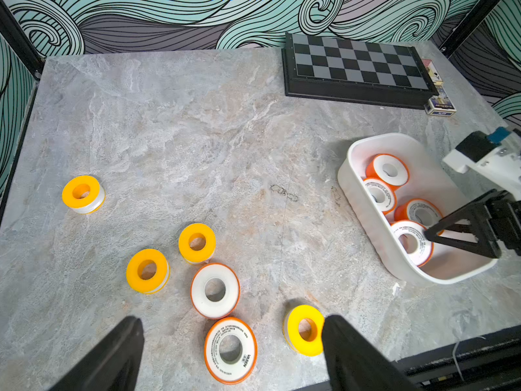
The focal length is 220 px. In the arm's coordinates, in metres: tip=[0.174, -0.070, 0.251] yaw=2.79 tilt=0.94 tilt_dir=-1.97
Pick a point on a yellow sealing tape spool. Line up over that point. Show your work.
Yellow sealing tape spool: pixel (148, 255)
Going straight down, the gripper lands at: (222, 319)
Gap right in the image ≈ -0.114 m
Gap up in the image ≈ 0.083 m
Image right, in the arm's axes = (cos(yaw), sin(yaw)) = (cos(2.79), sin(2.79)) = (-0.939, 0.344)
Image up, in the arm's axes = (-sin(yaw), cos(yaw)) = (-0.344, -0.939)
Move = gap right × image right + gap up × image up = -0.114 × (-0.939, 0.344) + 0.083 × (-0.344, -0.939) = (0.078, -0.117) m
Goal = tip + move = (0.174, -0.070) + (0.078, -0.117) = (0.252, -0.187) m
Distance to move = √(0.078² + (-0.117)²) = 0.141 m
Lined up before the move (within 0.02 m)? 0.141 ≥ 0.02, so no
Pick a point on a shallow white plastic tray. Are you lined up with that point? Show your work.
Shallow white plastic tray: pixel (452, 265)
Going straight down, the gripper lands at: (222, 319)
Gap right in the image ≈ 0.370 m
Gap up in the image ≈ 0.070 m
Image right, in the arm's axes = (cos(yaw), sin(yaw)) = (cos(2.79), sin(2.79)) = (-0.939, 0.344)
Image up, in the arm's axes = (-sin(yaw), cos(yaw)) = (-0.344, -0.939)
Move = gap right × image right + gap up × image up = 0.370 × (-0.939, 0.344) + 0.070 × (-0.344, -0.939) = (-0.372, 0.062) m
Goal = tip + move = (0.174, -0.070) + (-0.372, 0.062) = (-0.198, -0.008) m
Distance to move = √((-0.372)² + 0.062²) = 0.377 m
Lined up (within 0.02 m)? 0.377 ≥ 0.02, so no
